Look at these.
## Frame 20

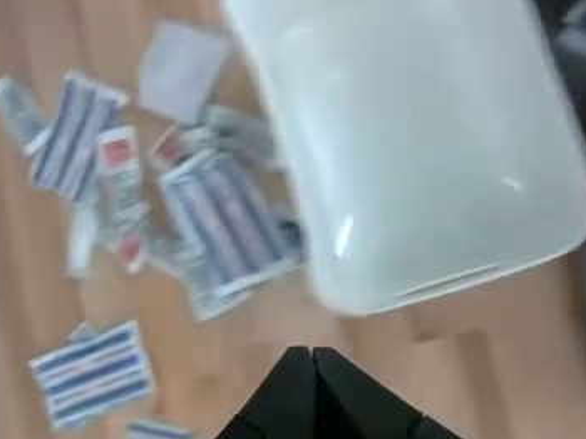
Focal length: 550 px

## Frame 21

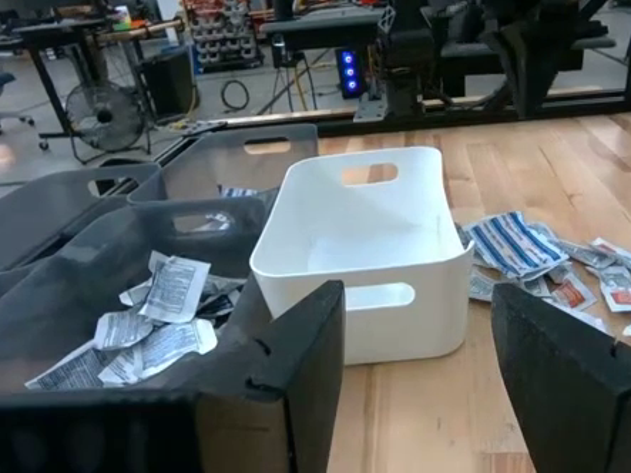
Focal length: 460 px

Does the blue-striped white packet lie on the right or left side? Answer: Right
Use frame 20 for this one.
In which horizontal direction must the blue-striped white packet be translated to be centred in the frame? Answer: Right
